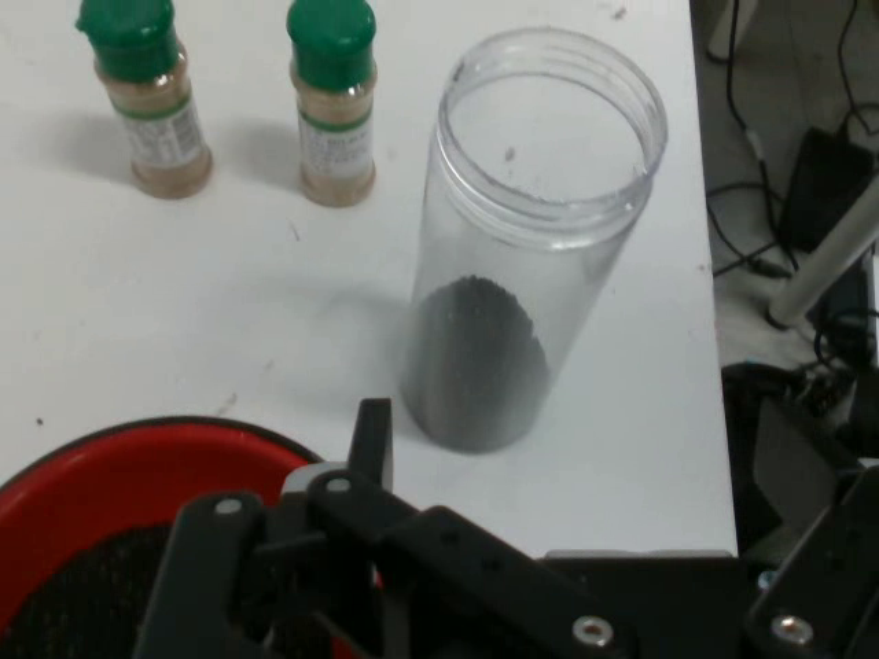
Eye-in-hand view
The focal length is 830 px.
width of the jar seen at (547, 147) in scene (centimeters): 6
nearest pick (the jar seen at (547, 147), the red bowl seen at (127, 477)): jar
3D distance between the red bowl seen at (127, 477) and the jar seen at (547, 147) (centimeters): 19
